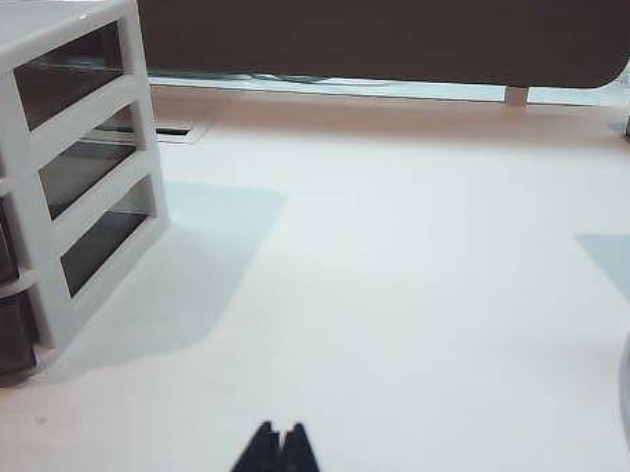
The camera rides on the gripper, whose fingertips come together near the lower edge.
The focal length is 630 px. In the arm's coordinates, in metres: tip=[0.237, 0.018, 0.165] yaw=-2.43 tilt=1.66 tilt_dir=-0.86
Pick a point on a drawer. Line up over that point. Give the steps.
Drawer: pixel (25, 171)
Where the gripper would land: below the image
Offset right in the image ≈ -0.138 m
Offset up in the image ≈ 0.193 m
Image right, in the arm's axes = (cos(yaw), sin(yaw)) = (cos(-2.43), sin(-2.43)) = (-0.757, -0.653)
Image up, in the arm's axes = (-sin(yaw), cos(yaw)) = (0.653, -0.757)
Move = offset right × image right + offset up × image up = -0.138 × (-0.757, -0.653) + 0.193 × (0.653, -0.757) = (0.230, -0.056) m
Goal = tip + move = (0.237, 0.018) + (0.230, -0.056) = (0.467, -0.038) m
Distance to move = √(0.230² + (-0.056)²) = 0.237 m
Lined up before moving (within 0.02 m)? 0.237 ≥ 0.02, so no
